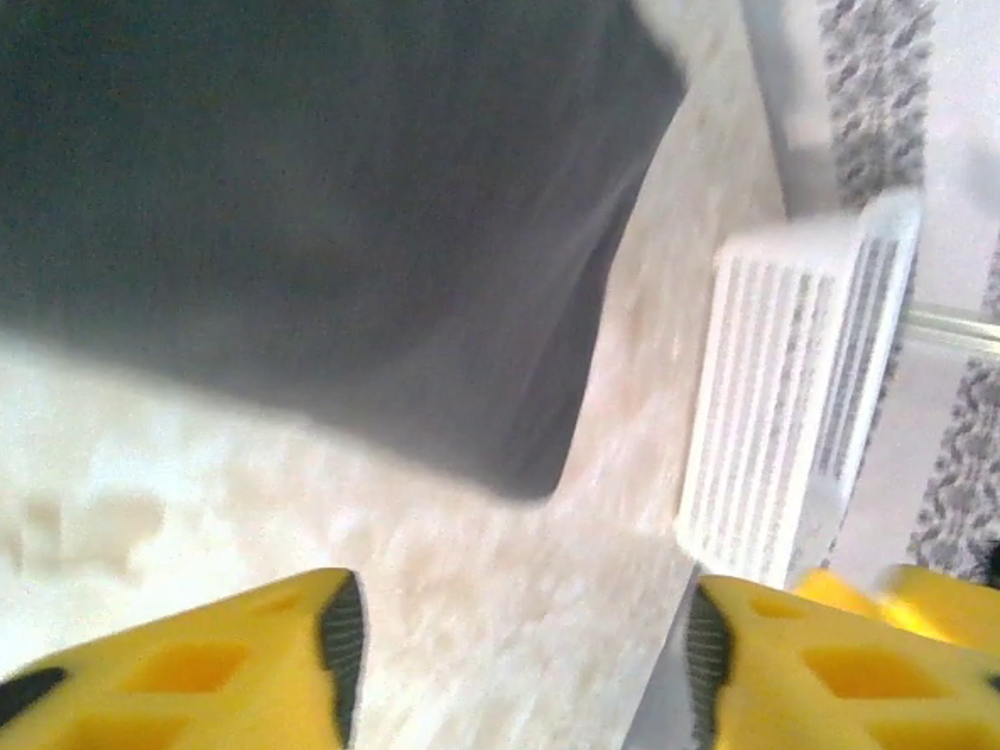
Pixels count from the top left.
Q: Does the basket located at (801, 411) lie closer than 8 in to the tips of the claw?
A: No.
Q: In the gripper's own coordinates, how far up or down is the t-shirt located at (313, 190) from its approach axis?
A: Up: 1.1 in.
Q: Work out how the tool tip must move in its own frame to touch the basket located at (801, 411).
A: Right: 7.6 in, down: 6.3 in, forward: 13.1 in.
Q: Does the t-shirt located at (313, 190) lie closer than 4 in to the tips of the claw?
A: No.
